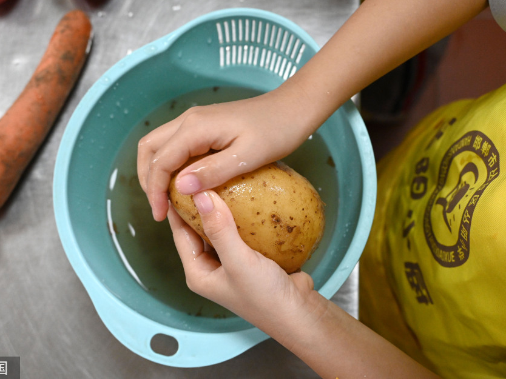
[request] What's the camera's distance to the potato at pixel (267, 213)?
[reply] Roughly 11.6 inches.
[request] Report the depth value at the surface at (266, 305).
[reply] Roughly 10.6 inches from the viewpoint.
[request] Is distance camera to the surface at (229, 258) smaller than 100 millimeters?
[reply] No
